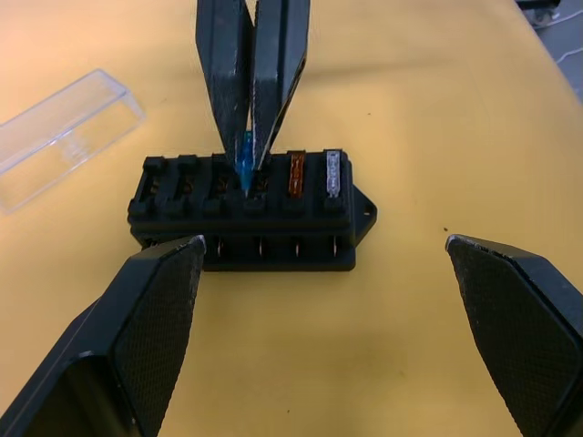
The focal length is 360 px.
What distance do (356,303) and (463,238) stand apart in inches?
2.30

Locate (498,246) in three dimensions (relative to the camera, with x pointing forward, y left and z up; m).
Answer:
(0.083, -0.050, -0.008)

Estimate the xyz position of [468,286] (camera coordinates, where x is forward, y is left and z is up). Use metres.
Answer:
(0.091, -0.047, -0.019)

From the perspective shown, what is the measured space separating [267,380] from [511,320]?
0.085 metres

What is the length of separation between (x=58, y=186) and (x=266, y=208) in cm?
13.5

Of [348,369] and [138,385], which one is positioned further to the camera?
[348,369]

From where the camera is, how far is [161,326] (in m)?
0.071

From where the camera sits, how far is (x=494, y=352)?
0.079 metres

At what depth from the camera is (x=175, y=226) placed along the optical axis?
0.465ft

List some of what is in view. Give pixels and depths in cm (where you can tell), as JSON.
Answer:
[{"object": "blue fuse", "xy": [245, 163], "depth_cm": 12.4}, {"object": "grey fuse", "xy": [333, 172], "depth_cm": 13.6}, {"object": "orange-brown fuse", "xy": [295, 174], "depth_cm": 13.8}, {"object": "fuse box", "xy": [247, 210], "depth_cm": 13.3}, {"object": "clear cover", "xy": [63, 136]}]

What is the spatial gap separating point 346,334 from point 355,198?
57 mm

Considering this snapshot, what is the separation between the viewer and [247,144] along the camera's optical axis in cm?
12.3

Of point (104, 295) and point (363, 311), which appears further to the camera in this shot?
point (363, 311)

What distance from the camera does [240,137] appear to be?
0.120 meters

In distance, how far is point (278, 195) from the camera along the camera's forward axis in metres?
0.138

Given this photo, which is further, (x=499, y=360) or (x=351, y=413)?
(x=351, y=413)

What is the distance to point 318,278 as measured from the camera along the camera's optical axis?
148mm

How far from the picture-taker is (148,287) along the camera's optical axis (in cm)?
6.7
